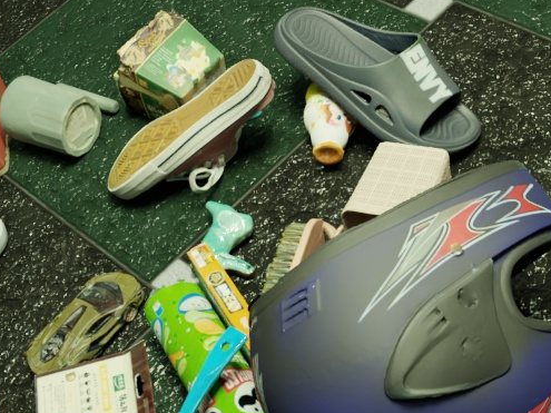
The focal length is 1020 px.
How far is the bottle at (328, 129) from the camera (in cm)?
119.4
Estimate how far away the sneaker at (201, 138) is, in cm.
121.1
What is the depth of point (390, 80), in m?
1.11
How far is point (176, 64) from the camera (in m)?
1.22
